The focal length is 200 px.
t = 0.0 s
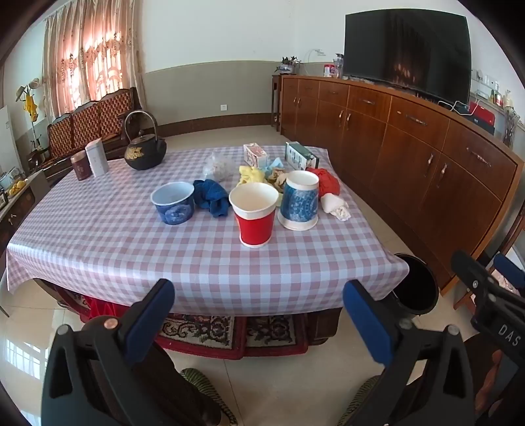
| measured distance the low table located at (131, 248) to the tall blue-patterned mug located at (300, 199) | 30.1 cm |
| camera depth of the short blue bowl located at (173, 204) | 31.7 cm |
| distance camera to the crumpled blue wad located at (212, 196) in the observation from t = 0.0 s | 36.3 cm |
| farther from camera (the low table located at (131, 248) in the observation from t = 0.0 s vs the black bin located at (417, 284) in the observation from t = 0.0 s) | The black bin |
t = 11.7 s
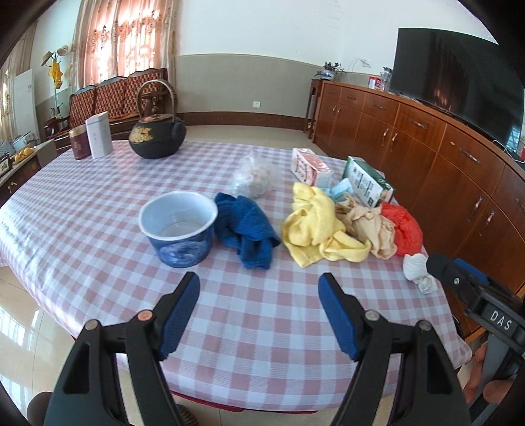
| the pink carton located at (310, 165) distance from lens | 31.8 cm |
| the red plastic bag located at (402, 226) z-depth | 22.4 cm |
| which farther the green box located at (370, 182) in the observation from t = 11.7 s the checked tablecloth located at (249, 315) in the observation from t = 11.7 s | The green box |
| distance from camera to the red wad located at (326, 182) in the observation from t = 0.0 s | 37.8 cm |
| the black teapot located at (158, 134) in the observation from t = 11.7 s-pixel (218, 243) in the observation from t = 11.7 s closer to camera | Pixel (218, 243) in the observation from t = 11.7 s |
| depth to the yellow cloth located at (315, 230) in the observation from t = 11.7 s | 21.8 cm |
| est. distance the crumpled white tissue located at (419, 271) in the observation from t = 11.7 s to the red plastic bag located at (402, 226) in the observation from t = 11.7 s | 6.8 cm |
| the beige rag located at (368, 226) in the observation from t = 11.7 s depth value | 22.8 cm |
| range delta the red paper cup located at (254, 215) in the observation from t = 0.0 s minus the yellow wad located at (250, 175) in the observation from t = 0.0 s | -12.9 cm |
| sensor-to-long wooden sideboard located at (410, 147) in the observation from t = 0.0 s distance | 73.9 cm |
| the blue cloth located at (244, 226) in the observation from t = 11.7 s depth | 21.0 cm |
